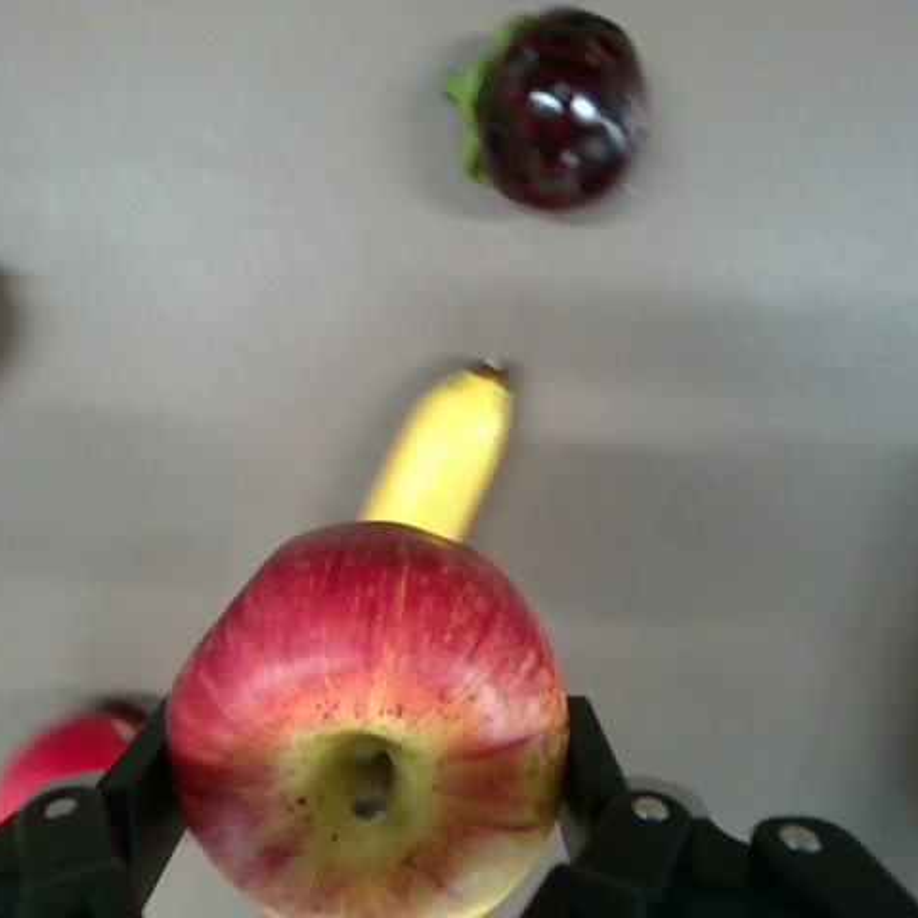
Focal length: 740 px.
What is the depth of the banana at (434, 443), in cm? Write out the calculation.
Actual size: about 3.8 cm
Edge pixels: (401, 427), (494, 471)
Size in pixels = sqrt((494 - 401)^2 + (471 - 427)^2) = 103 px
Depth = focal length * actual size / size in pixels = 740 * 3.8 / 103 = 27.3 cm
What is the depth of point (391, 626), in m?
0.12
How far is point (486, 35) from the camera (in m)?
0.27
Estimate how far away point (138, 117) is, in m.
0.28
